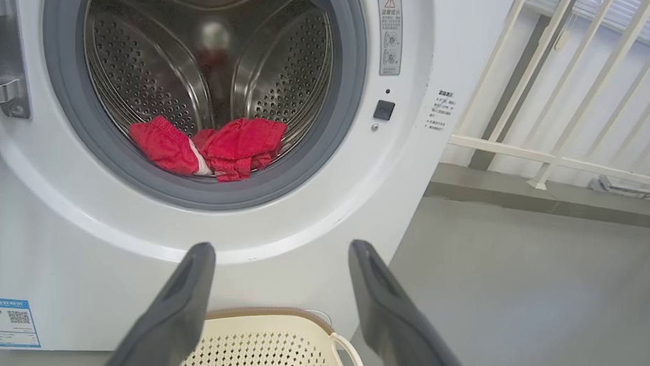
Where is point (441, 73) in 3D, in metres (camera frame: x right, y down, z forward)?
(0.126, -0.119, 0.401)

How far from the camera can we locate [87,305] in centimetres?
44.2

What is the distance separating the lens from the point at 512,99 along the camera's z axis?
1378 millimetres

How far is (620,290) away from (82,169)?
4.709 feet

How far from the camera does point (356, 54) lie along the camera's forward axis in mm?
381

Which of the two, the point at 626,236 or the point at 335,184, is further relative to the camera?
the point at 626,236

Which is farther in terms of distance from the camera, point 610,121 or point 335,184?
point 610,121

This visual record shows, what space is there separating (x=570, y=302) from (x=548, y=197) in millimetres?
613

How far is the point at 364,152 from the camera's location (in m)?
0.45

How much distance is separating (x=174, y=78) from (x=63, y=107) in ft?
0.93

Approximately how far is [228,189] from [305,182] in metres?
0.10

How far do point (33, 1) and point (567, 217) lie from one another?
1785 millimetres

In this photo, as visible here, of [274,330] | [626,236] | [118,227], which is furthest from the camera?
[626,236]

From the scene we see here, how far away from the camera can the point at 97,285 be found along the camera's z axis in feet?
1.40

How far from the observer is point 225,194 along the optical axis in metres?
0.44

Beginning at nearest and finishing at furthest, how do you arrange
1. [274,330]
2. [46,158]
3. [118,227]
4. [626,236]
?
[46,158] → [118,227] → [274,330] → [626,236]

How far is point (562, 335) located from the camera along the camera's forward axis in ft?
2.85

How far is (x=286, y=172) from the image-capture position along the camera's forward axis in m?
0.44

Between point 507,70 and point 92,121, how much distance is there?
4.607ft

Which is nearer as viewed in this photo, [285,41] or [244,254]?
[244,254]

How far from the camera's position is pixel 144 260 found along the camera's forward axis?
42.6cm

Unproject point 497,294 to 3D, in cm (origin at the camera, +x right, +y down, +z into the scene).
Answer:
(44.5, 29.2, 95.1)

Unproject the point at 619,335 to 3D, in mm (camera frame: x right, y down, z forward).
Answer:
(743, 386, 931)
